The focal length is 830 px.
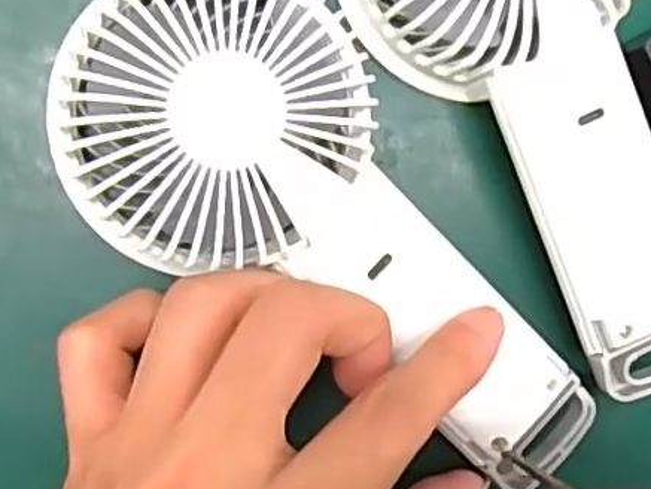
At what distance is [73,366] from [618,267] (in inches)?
5.99

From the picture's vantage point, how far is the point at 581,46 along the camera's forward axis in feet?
0.730

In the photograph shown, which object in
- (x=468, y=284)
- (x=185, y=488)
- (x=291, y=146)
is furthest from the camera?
(x=468, y=284)

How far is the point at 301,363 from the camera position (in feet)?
0.622

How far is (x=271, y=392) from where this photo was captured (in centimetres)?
18.5

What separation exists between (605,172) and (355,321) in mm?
87

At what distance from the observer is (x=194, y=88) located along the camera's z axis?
0.201 m

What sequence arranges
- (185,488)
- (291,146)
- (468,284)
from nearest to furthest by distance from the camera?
1. (185,488)
2. (291,146)
3. (468,284)

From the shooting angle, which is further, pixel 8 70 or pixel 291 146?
pixel 8 70

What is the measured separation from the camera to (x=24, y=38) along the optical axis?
0.236 meters

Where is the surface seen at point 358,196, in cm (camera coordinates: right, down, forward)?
(0.9, -1.3, 21.8)

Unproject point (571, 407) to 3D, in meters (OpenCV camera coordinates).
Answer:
(0.074, 0.049, 0.249)

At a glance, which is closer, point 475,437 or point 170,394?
point 170,394

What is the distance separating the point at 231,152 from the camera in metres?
0.204

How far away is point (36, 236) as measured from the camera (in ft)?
0.776

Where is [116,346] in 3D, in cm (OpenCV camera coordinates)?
(-5.2, 2.6, 20.9)

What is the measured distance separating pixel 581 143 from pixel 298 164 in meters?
0.082

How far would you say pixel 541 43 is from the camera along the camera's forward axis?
0.724 feet

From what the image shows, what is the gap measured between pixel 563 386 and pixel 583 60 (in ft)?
0.308

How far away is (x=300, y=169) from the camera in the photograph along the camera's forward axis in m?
0.210

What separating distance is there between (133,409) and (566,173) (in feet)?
0.439

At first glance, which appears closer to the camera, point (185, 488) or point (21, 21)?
point (185, 488)

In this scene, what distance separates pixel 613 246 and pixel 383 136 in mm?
74
